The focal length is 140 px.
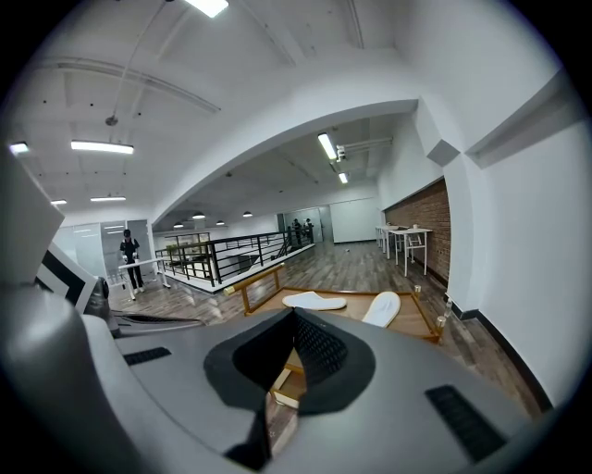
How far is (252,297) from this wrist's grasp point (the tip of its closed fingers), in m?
2.295

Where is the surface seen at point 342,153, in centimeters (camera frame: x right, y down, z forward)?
(118.2, -217.4, 303.8)

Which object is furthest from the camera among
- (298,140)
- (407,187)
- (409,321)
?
(298,140)

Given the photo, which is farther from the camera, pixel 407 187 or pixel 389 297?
pixel 407 187

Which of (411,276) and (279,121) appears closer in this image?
(279,121)

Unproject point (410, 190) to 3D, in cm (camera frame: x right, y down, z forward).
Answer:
(218.3, -96.2, 212.6)

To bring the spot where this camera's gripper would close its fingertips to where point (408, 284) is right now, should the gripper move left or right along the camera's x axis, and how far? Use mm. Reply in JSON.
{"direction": "right", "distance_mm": 1694}

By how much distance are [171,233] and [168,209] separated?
1655mm

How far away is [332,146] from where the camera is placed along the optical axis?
2834 millimetres

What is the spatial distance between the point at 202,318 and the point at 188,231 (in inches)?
176.31

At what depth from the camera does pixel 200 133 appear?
2.070 m

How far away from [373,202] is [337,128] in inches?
138.12

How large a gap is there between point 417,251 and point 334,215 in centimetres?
350.3

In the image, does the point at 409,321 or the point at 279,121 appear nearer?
the point at 409,321

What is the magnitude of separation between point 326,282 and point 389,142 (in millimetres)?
3407

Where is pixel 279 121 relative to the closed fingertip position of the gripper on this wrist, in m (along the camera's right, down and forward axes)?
(-0.174, -1.485, 1.271)

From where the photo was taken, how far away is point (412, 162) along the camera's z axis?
1.775 m

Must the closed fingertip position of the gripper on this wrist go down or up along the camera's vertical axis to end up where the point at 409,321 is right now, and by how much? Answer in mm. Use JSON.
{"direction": "down", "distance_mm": 193}

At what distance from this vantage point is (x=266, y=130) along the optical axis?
1.469 metres

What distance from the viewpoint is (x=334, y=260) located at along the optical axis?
12.500ft

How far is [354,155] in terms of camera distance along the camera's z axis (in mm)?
3635

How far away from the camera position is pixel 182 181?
8.372ft

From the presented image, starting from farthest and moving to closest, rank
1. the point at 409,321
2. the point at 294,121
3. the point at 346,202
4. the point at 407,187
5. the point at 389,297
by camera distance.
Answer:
the point at 346,202 → the point at 407,187 → the point at 294,121 → the point at 389,297 → the point at 409,321

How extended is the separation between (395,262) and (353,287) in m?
1.529

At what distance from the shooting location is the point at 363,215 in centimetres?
510.4

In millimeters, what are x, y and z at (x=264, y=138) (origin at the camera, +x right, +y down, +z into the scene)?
(-384, -1281, 1499)

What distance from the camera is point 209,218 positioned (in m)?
4.979
